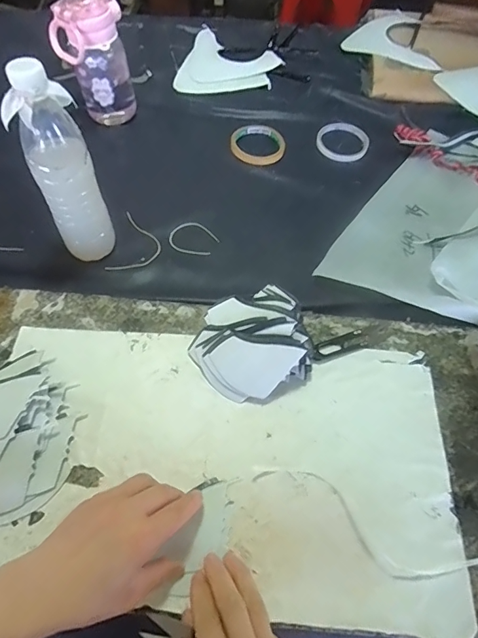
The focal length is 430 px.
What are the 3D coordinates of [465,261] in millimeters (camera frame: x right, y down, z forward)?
(289, -73, 552)

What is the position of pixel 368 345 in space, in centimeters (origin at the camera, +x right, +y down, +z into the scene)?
(14.5, 3.0, 48.6)

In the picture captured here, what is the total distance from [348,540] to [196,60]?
0.843 meters

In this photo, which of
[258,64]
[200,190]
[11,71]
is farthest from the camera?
[258,64]

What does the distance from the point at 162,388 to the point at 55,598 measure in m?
0.205

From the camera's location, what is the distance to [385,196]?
0.647 m

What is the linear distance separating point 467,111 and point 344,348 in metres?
0.552

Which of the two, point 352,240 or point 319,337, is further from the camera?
point 352,240

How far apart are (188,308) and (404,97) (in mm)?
581

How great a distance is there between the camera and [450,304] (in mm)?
498

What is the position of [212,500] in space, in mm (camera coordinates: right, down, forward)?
(-24, 163, 389)

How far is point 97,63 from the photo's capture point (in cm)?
64.0

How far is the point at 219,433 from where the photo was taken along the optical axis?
1.399 ft

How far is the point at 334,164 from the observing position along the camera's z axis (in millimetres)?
682

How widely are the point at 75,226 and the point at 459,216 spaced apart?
527 mm

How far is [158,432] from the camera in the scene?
42.7cm

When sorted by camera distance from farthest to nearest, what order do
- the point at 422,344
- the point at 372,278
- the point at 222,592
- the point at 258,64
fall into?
the point at 258,64 > the point at 372,278 > the point at 422,344 > the point at 222,592

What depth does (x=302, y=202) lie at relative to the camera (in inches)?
24.88

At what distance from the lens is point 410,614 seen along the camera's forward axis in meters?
0.349

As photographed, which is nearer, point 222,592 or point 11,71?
point 222,592

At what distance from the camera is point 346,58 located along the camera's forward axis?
0.842m

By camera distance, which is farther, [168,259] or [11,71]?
[168,259]

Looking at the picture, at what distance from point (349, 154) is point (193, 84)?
12.73 inches
